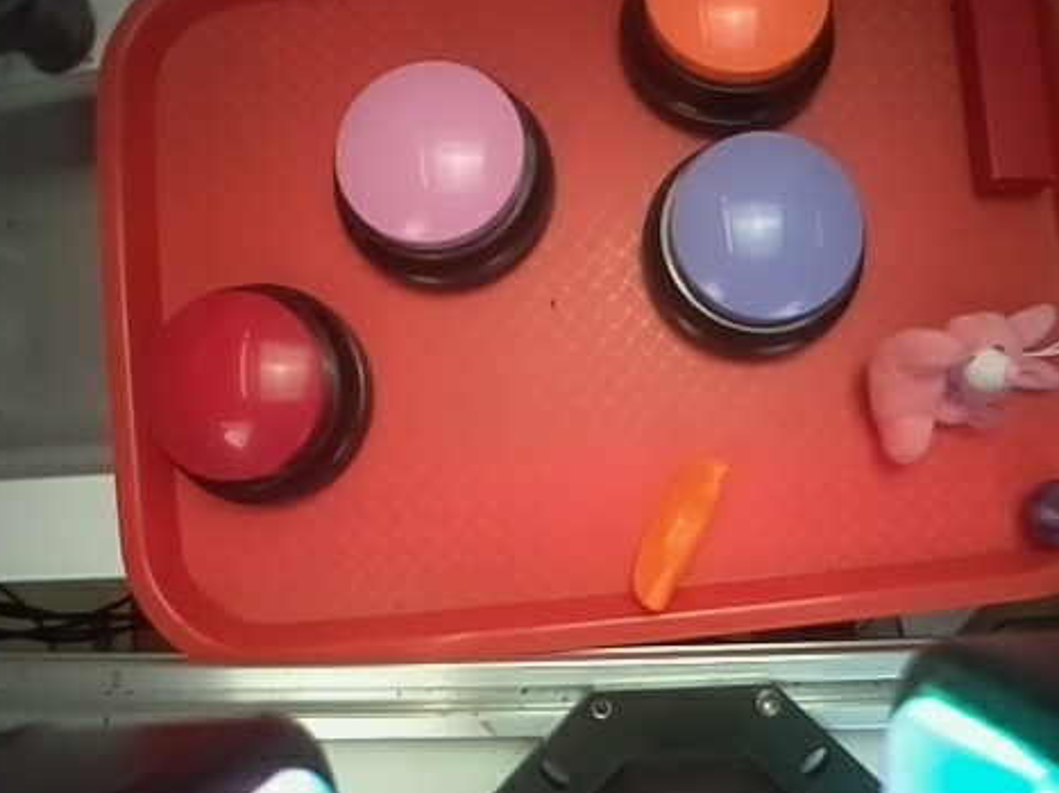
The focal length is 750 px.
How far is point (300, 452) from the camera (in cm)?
27.1
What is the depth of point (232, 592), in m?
0.292
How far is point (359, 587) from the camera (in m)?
0.293
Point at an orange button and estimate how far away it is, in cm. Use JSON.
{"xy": [729, 14], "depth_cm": 26.8}
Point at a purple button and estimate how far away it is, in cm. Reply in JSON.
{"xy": [760, 232], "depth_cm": 26.5}
